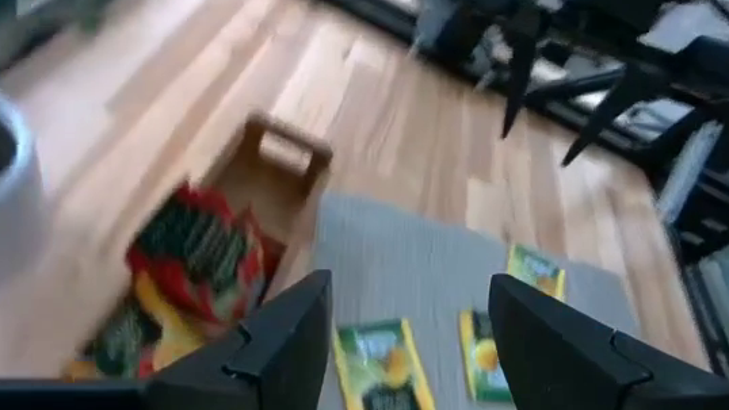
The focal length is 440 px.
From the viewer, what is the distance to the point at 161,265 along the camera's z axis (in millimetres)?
238

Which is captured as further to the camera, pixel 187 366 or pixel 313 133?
pixel 313 133

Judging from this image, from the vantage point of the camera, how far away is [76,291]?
27.5 cm

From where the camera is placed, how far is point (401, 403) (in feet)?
1.007

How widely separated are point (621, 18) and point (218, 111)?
0.325 meters

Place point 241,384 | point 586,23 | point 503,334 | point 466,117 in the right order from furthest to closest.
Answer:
point 466,117 → point 586,23 → point 503,334 → point 241,384

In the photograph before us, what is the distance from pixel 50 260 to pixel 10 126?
0.085 m

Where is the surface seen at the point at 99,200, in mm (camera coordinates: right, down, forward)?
(-187, -3, 316)

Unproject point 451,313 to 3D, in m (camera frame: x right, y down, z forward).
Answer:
(0.075, 0.093, 0.372)

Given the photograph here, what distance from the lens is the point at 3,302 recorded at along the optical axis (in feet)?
0.842

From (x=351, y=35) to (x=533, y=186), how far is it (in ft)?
0.986

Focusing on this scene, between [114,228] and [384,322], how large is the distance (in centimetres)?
20.6

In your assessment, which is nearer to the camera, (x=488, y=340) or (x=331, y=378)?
(x=331, y=378)

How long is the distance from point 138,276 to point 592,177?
1.908 ft

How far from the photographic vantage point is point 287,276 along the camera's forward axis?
0.334 m

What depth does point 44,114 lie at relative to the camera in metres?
0.339

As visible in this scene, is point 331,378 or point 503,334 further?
point 331,378

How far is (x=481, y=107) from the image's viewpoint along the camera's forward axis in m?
0.597

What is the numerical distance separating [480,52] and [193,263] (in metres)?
0.510

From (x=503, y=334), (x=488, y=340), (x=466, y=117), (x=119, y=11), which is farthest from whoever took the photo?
(x=466, y=117)

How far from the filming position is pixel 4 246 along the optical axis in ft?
0.800

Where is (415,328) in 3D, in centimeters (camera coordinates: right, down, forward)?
(4.1, 10.0, 35.0)

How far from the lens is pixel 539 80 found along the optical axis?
655 mm
